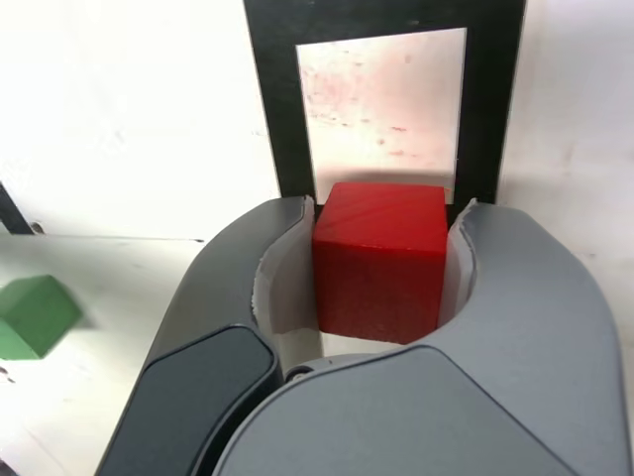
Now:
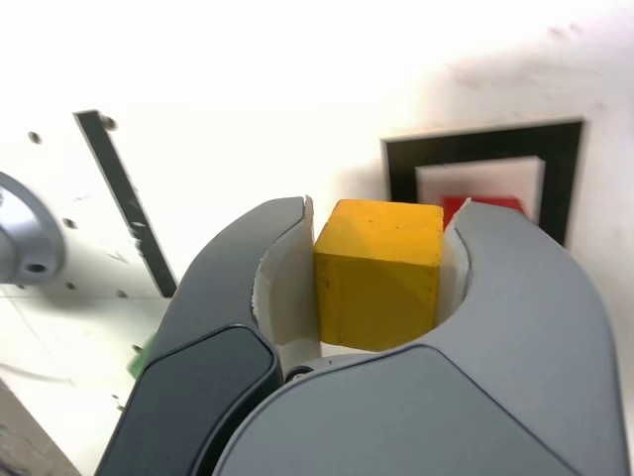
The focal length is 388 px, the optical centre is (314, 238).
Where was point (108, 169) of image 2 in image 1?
out of view
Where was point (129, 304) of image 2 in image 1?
out of view
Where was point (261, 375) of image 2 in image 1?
on the gripper
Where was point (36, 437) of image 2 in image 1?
out of view
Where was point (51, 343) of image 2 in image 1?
out of view
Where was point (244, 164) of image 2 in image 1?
[63, 34]
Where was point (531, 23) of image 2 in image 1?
out of view
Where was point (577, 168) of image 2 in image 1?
[519, 40]
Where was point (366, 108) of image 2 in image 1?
out of view
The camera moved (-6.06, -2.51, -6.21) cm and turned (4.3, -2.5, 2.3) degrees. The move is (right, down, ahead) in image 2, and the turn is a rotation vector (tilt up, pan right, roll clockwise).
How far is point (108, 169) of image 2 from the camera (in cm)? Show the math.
Same point in image 1: out of view, so can't triangulate
Depth ≈ 26.2 cm
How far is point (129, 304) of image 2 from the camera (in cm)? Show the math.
Same point in image 1: out of view, so can't triangulate
Depth ≈ 33.2 cm
